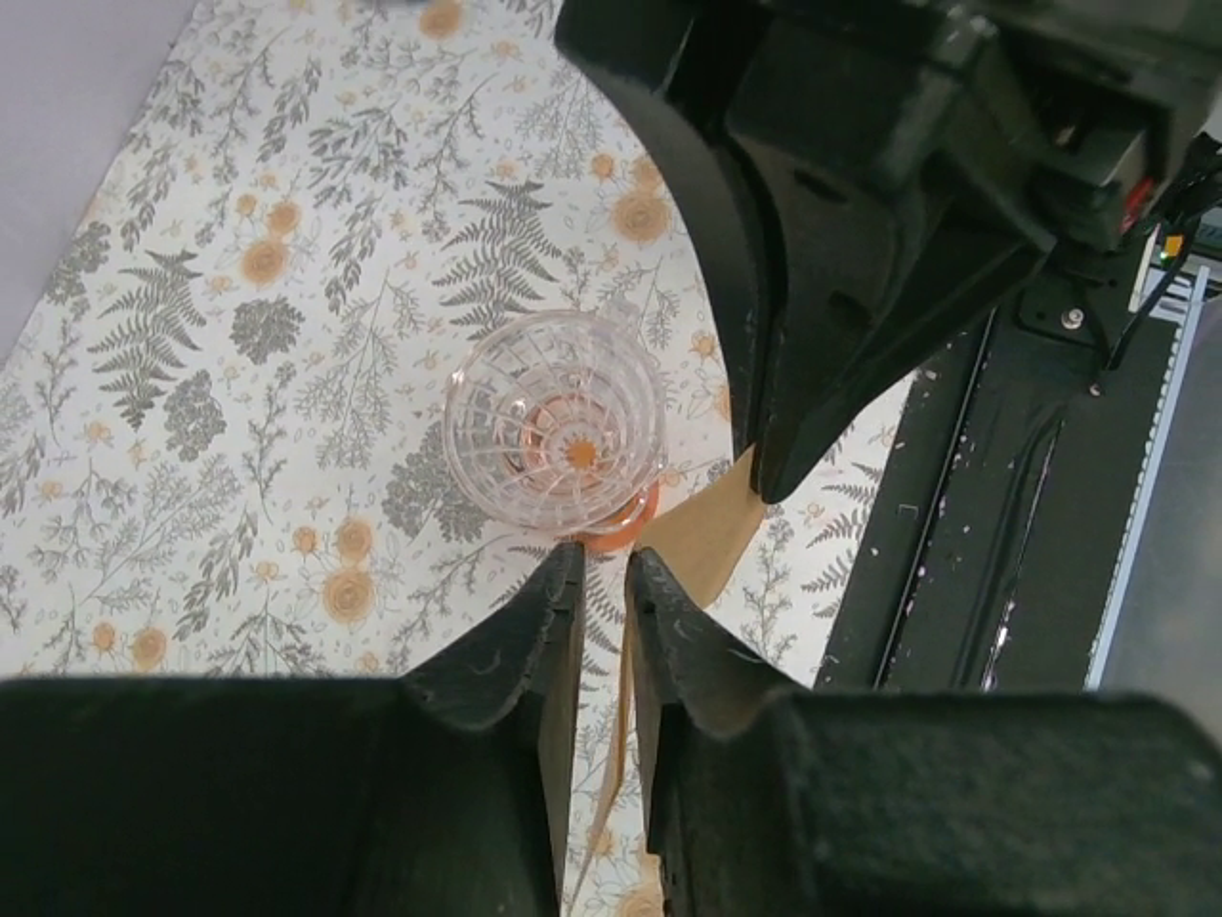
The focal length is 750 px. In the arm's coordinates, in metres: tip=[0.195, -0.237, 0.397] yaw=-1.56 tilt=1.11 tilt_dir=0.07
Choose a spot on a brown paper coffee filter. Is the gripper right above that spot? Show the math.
Brown paper coffee filter: pixel (701, 539)
Going straight down, the gripper lands at: (665, 622)
Error right in the picture ≈ 0.020 m
Error up in the picture ≈ 0.010 m
Picture right, in the arm's axes = (cos(yaw), sin(yaw)) = (cos(-1.56), sin(-1.56)) = (0.011, -1.000)
Picture up, in the arm's axes = (-sin(yaw), cos(yaw)) = (1.000, 0.011)
Move = error right · picture right + error up · picture up = 0.020 · (0.011, -1.000) + 0.010 · (1.000, 0.011) = (0.010, -0.020) m
New position = tip + move = (0.195, -0.237) + (0.010, -0.020) = (0.205, -0.257) m
Distance to move = √(0.010² + (-0.020)²) = 0.022 m
Lined up (within 0.02 m)? 0.022 ≥ 0.02, so no
